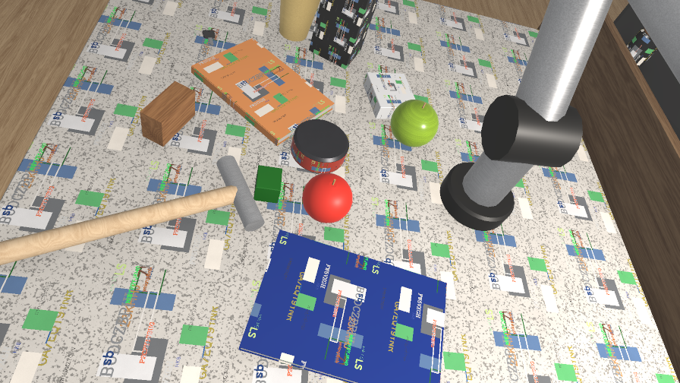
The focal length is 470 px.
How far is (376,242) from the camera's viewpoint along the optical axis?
664mm

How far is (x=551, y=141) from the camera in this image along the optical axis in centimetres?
59.0

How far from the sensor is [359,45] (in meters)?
0.88

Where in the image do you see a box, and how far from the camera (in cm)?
(386, 92), 81.7 cm

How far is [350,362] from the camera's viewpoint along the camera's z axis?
546mm

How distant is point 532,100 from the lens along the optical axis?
585mm

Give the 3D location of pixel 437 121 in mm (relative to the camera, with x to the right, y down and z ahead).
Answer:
(156, -112, 757)

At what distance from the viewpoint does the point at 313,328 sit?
1.833 feet

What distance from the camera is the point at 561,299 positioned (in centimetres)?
68.7

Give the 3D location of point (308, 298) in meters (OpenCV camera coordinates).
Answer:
(-0.039, 0.130, 0.579)

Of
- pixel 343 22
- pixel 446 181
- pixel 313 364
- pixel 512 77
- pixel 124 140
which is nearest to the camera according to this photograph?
pixel 313 364

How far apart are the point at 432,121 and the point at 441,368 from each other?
366 mm

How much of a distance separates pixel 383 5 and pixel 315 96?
37.0 centimetres

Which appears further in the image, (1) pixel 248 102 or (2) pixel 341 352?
(1) pixel 248 102

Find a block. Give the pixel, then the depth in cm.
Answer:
(168, 113), 64.2 cm

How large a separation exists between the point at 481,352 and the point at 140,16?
757 millimetres

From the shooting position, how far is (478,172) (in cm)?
68.2

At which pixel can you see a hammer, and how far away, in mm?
(142, 217), 571 mm

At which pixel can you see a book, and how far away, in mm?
[262, 90], 764 mm

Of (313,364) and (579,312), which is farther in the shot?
(579,312)

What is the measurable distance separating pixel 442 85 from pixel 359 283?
0.48 m
